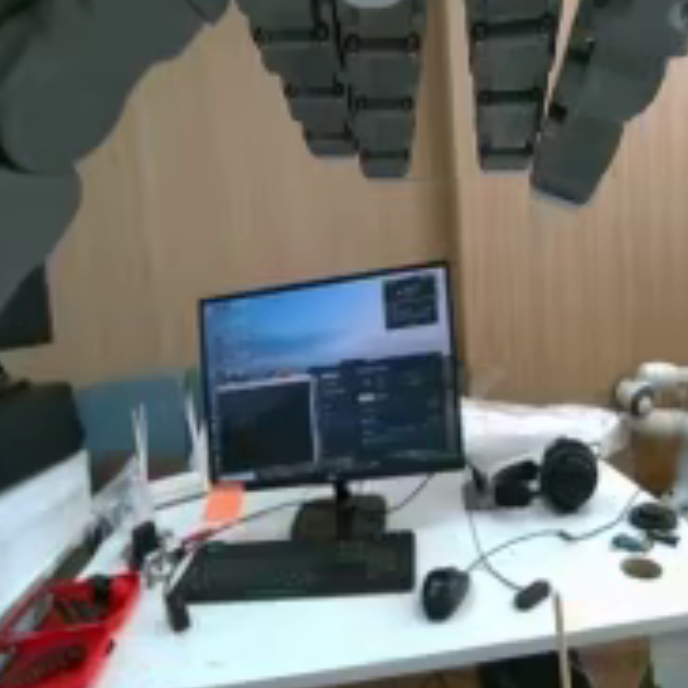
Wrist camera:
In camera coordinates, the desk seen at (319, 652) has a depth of 0.75 metres.
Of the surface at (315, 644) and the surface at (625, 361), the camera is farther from the surface at (625, 361).
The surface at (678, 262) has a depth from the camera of 2.63 metres.
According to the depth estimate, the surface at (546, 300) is 2.57 metres from the camera.
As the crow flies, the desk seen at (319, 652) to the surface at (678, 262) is 2.64 metres.
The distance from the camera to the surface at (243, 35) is 2.63 metres.
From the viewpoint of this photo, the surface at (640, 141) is 2.56 metres away.
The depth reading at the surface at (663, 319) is 2.64 metres.
